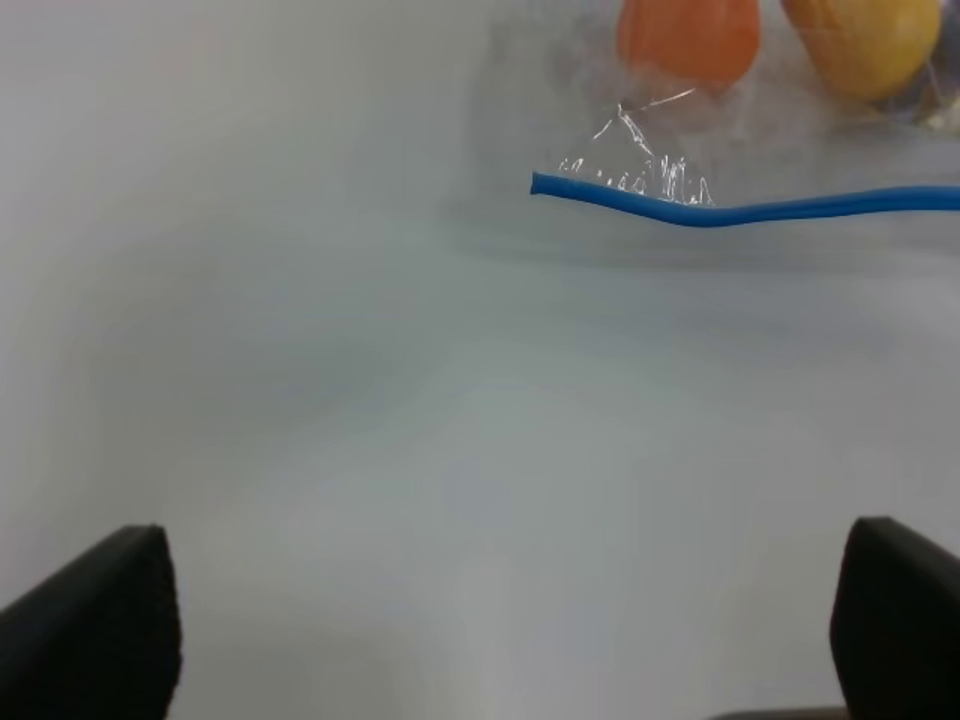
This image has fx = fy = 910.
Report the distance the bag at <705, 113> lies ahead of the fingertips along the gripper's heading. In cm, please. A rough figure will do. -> About 43cm along the axis.
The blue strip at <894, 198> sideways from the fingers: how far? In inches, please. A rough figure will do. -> 8in to the right, more or less.
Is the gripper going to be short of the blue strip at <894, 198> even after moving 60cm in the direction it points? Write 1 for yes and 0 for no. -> 0
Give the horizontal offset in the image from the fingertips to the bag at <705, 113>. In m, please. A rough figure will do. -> 0.12m to the right or so.
